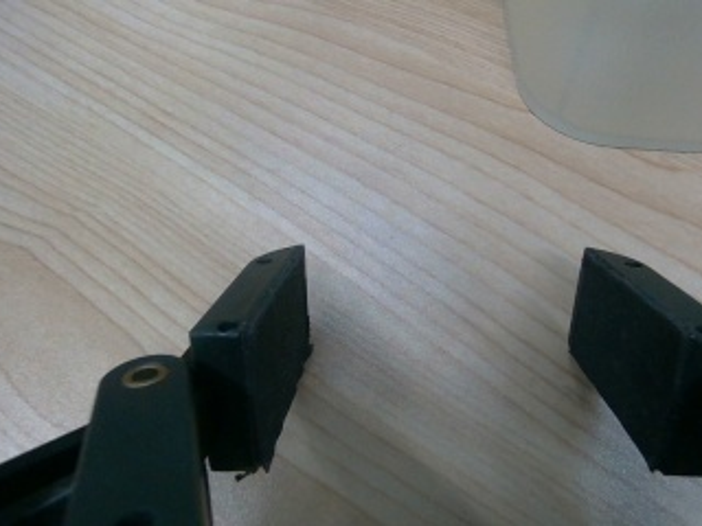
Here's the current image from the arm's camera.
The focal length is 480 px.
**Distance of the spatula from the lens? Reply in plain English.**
The camera can't see the spatula from here.

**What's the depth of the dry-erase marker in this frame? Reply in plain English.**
No dry-erase marker in view, so I can't say.

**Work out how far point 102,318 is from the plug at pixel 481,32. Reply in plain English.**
I don't see any plug in this image.

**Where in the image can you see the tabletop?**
95,143

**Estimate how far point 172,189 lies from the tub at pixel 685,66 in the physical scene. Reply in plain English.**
A string stretched from the tub at pixel 685,66 to point 172,189 would measure 15.0cm.

